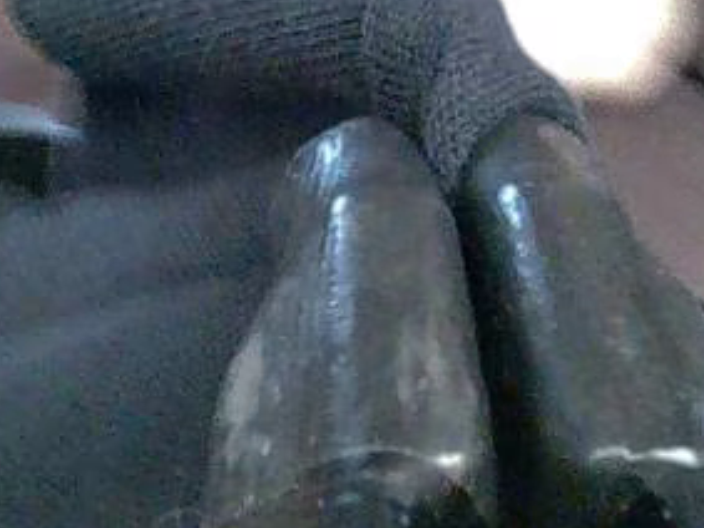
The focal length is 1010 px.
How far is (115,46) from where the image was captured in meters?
0.120

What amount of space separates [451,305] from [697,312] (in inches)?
0.68

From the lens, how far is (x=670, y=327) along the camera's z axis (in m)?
0.066

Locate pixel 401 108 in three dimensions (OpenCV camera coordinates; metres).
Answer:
(0.005, -0.015, 0.093)

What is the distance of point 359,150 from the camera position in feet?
0.259

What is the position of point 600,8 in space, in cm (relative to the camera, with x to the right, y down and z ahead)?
(20.1, -20.6, 80.6)

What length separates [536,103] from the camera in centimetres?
8.6

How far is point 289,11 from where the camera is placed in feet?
0.356

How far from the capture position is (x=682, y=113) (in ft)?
2.756

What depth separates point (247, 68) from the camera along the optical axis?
113mm

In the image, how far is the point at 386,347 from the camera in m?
0.062

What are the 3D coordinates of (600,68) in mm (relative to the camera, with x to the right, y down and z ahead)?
(204, -161, 827)

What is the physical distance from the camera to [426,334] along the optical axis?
2.46 inches
